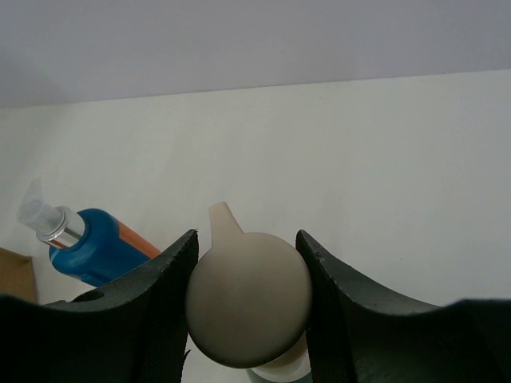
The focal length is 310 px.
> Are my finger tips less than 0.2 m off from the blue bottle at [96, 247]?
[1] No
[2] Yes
[2] Yes
